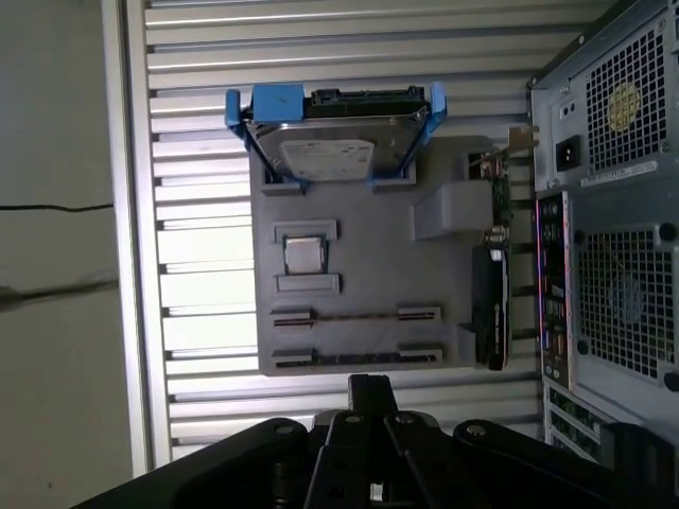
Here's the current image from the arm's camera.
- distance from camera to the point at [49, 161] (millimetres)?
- The camera's distance to the point at [49, 161] comes out to 1178 mm.
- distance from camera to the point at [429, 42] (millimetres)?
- The camera's distance to the point at [429, 42] comes out to 377 mm.
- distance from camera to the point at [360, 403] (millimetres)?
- The camera's distance to the point at [360, 403] comes out to 133 mm.
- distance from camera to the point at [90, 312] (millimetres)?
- The camera's distance to the point at [90, 312] comes out to 1173 mm.
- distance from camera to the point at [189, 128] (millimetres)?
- The camera's distance to the point at [189, 128] comes out to 377 mm.
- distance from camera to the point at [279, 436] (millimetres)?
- The camera's distance to the point at [279, 436] comes out to 104 mm.
